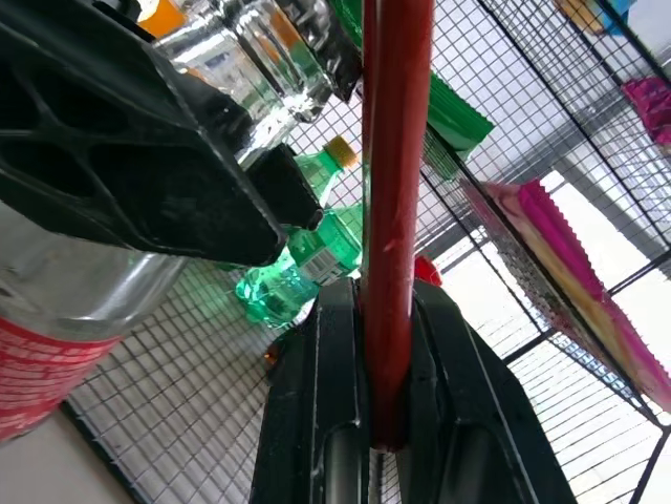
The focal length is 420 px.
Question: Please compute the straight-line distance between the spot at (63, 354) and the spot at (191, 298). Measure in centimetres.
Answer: 20.5 centimetres.

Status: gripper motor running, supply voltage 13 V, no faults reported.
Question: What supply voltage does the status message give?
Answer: The supply voltage is 13 V.

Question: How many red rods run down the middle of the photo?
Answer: There is one red rod.

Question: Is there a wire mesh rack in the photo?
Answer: Yes, there is a wire mesh rack.

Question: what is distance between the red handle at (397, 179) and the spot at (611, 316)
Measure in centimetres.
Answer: 19.0 centimetres.

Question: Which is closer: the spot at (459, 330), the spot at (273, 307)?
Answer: The spot at (459, 330).

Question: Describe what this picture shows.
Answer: A close-up, tilted view shows black gripper parts and a red rod in front of a wire mesh rack holding plastic bottles and colorful packets.

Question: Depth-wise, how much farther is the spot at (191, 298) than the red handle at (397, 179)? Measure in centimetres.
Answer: 25.2 centimetres.

